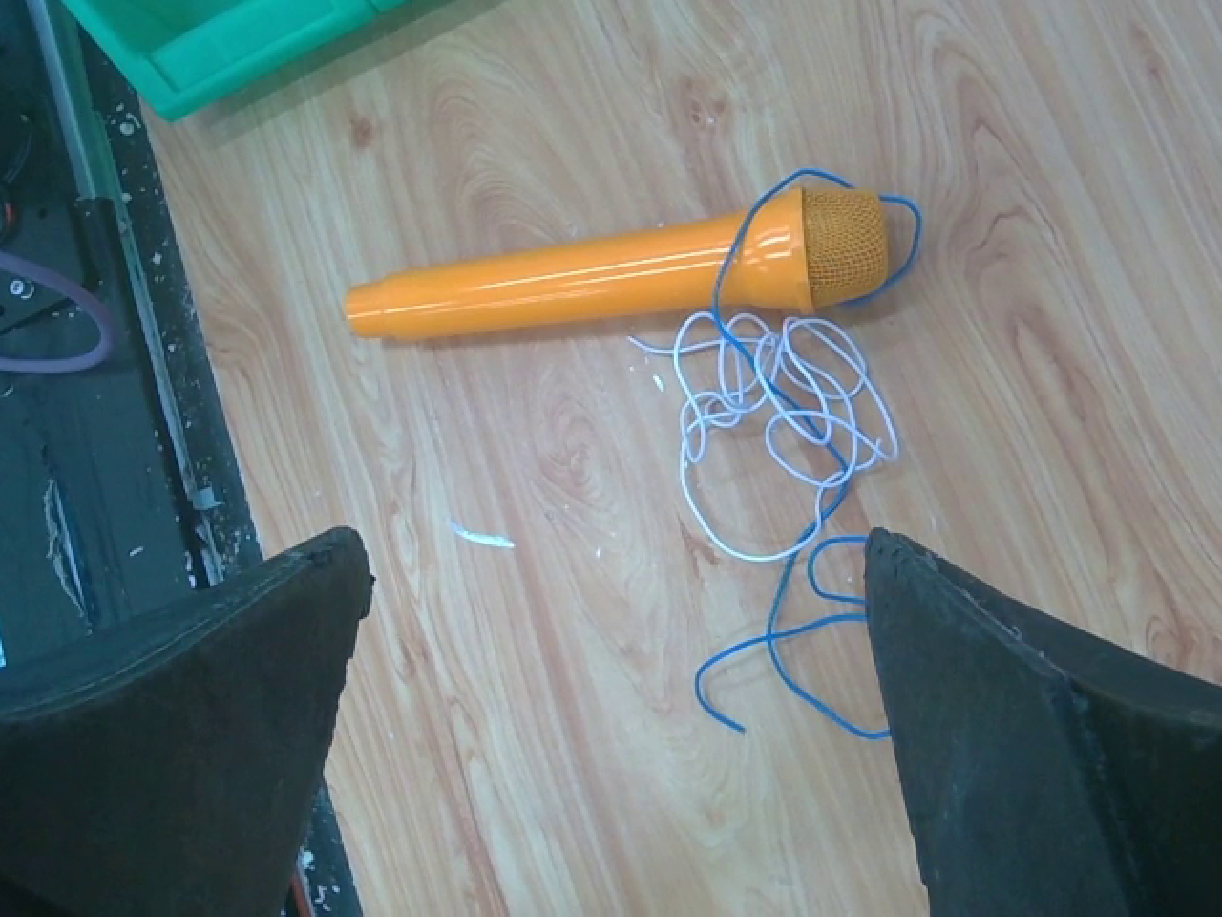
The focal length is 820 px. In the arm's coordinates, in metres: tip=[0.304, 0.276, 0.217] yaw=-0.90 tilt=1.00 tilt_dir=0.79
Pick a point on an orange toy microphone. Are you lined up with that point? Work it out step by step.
Orange toy microphone: pixel (602, 279)
Spot straight below the gripper: (715, 549)
Offset right in the image ≈ -0.041 m
Offset up in the image ≈ 0.109 m
Image right, in the arm's axes = (cos(yaw), sin(yaw)) = (cos(-0.90), sin(-0.90)) = (0.622, -0.783)
Image up, in the arm's axes = (-sin(yaw), cos(yaw)) = (0.783, 0.622)
Move = offset right × image right + offset up × image up = -0.041 × (0.622, -0.783) + 0.109 × (0.783, 0.622) = (0.060, 0.100) m
New position = tip + move = (0.304, 0.276) + (0.060, 0.100) = (0.364, 0.376) m
Distance to move = √(0.060² + 0.100²) = 0.117 m
Lined up (within 0.02 m)? 0.117 ≥ 0.02, so no
